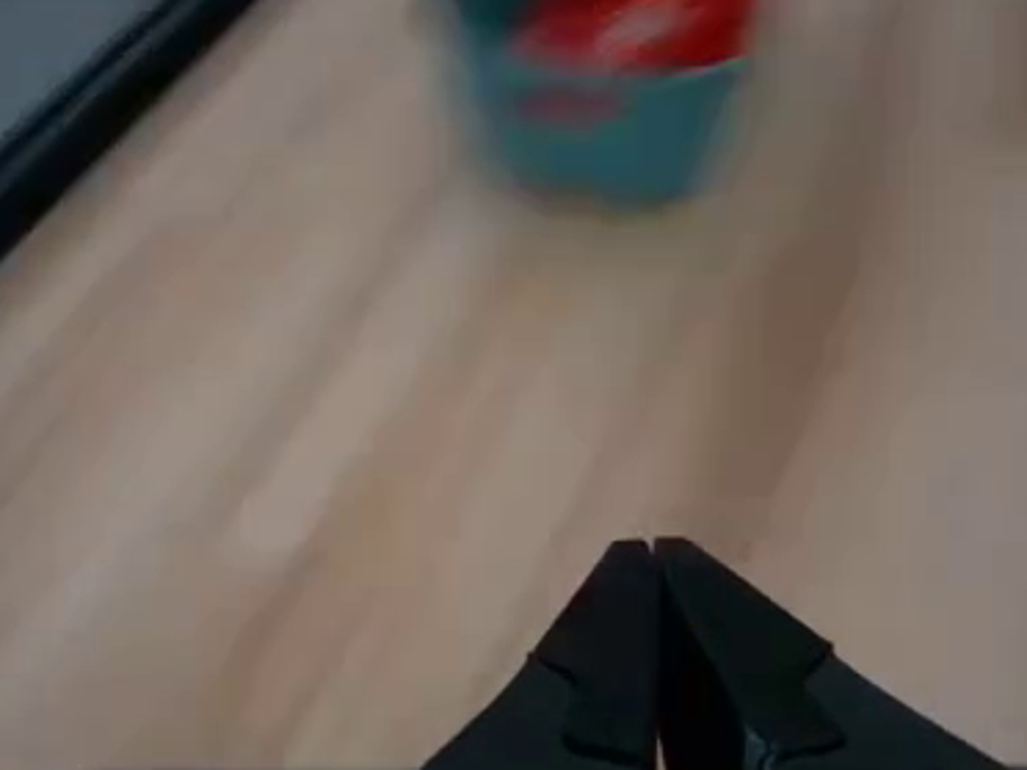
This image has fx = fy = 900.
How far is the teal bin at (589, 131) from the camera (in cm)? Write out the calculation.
True size ~ 10.0 cm
Edge pixels: (451, 2), (702, 169)
Size in the image = sqrt((702 - 451)**2 + (169 - 2)**2) = 301 px
Distance from the camera = focal length * true size / size in the image = 900 * 10.0 / 301 = 29.9 cm
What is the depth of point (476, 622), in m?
0.232
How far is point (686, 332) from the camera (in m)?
0.279
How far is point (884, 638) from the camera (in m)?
0.226
